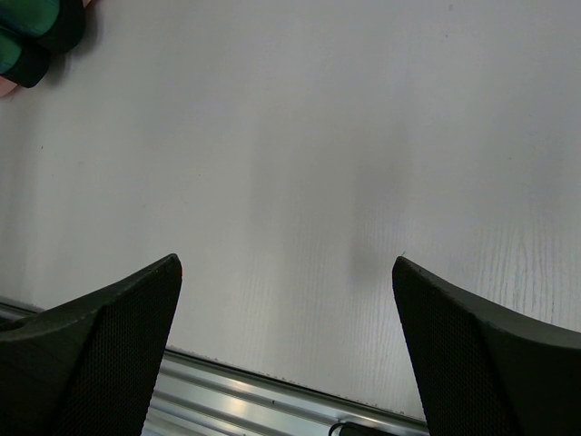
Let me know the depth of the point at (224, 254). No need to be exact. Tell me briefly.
Around 41 cm.
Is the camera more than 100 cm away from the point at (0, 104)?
No.
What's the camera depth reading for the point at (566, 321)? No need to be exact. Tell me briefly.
28 cm or so.
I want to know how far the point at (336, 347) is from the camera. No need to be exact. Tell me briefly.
Roughly 35 cm from the viewpoint.
